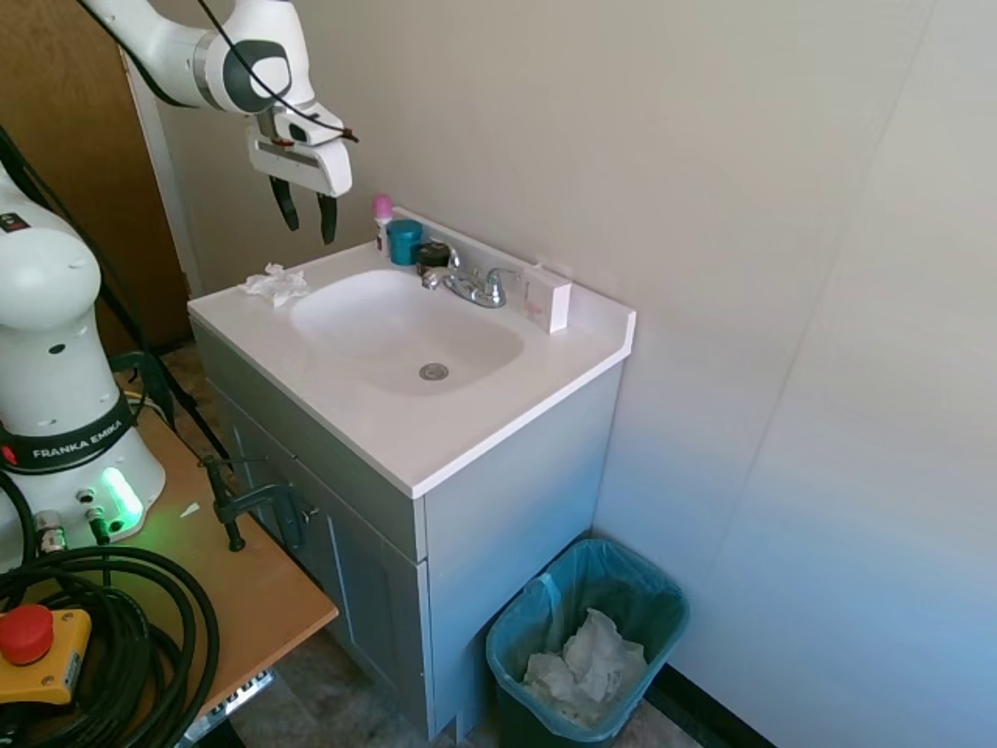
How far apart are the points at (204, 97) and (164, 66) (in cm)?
5.9
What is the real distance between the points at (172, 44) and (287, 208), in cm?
29.0
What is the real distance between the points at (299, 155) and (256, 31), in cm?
17.6
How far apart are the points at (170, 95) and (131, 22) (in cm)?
9.5
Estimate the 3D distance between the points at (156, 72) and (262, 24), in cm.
14.8
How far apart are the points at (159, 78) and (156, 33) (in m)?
0.051
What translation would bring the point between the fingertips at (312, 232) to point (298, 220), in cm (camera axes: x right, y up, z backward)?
-2.9, 2.5, -1.6
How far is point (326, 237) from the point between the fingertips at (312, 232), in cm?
5.2
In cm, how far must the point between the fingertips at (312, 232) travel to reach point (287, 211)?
5.2
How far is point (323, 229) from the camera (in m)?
0.982
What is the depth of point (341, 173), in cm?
90.0
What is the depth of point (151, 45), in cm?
76.0
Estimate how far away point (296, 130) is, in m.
0.859
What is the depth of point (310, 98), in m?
0.881
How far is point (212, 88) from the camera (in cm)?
76.0
